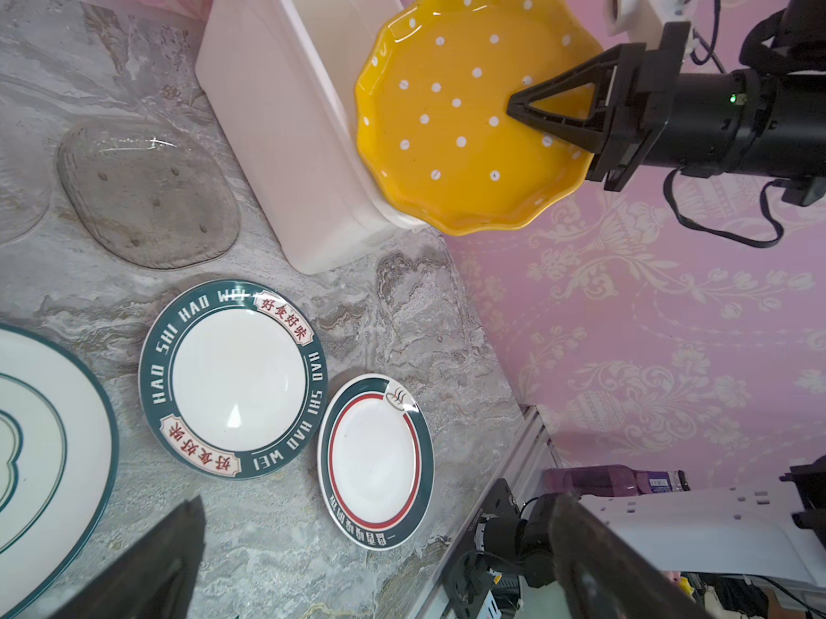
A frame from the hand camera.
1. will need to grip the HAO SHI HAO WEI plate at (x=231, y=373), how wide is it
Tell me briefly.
Measured across, the HAO SHI HAO WEI plate at (x=231, y=373) comes to 17.7 centimetres.
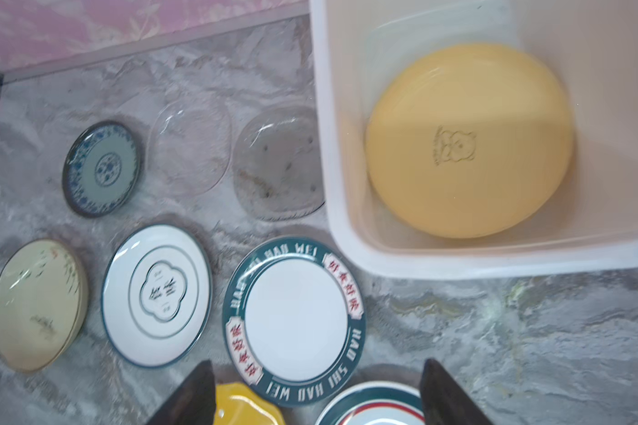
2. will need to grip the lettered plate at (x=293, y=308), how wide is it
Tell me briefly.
Measured across, the lettered plate at (x=293, y=308) comes to 17.8 centimetres.
